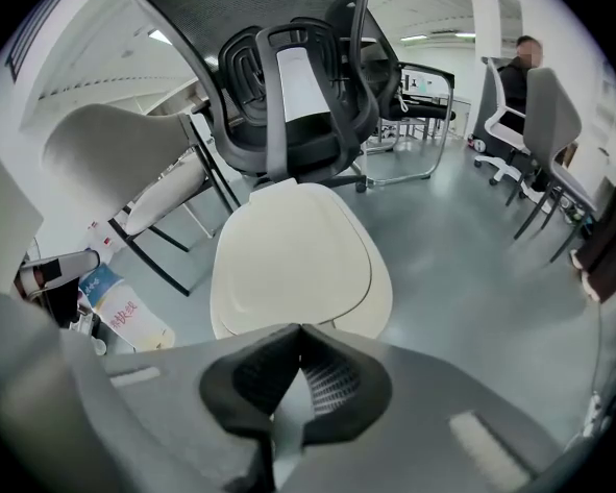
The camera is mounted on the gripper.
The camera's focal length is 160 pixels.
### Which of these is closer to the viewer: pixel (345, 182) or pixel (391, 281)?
Pixel (391, 281)

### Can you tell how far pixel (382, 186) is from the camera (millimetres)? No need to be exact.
882 millimetres

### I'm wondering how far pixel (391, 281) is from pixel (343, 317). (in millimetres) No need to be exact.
491 millimetres

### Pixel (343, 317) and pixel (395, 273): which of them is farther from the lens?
Pixel (395, 273)

